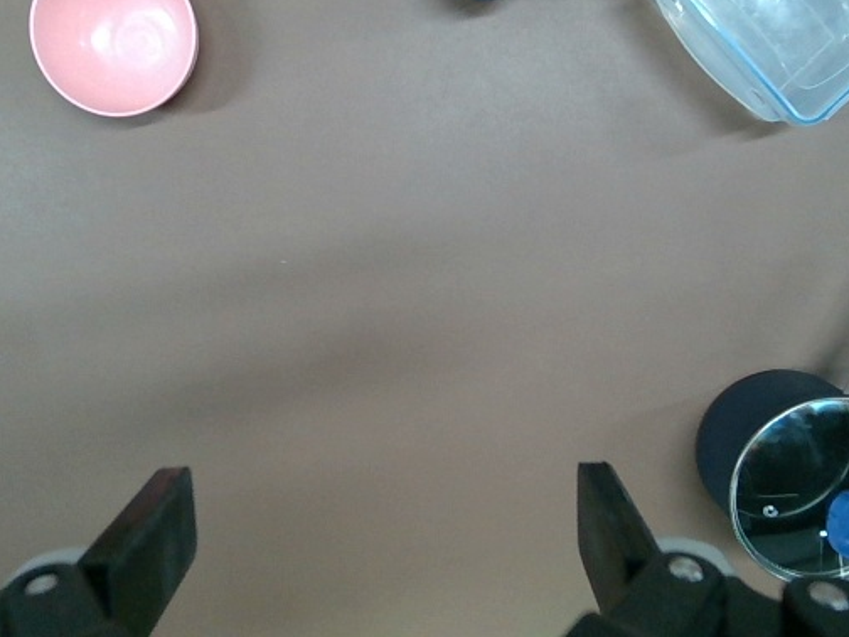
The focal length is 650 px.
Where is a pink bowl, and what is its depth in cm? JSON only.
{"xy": [115, 37], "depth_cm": 56.4}
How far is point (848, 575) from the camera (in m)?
0.577
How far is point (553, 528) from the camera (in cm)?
64.4
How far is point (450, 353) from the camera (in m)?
0.617
